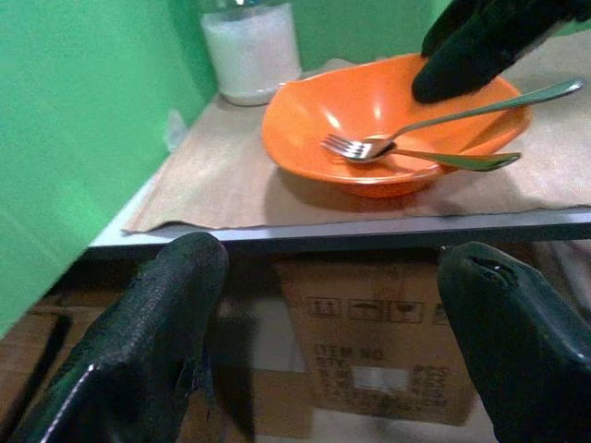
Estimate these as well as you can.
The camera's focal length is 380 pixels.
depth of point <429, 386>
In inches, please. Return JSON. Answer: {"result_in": 25.2}
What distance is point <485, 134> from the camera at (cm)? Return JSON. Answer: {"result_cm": 26.4}
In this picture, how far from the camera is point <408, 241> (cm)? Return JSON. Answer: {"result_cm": 26.1}
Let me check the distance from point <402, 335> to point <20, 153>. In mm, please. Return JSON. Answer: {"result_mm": 487}
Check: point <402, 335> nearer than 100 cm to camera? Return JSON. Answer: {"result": true}
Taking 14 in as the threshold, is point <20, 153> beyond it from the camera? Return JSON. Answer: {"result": false}
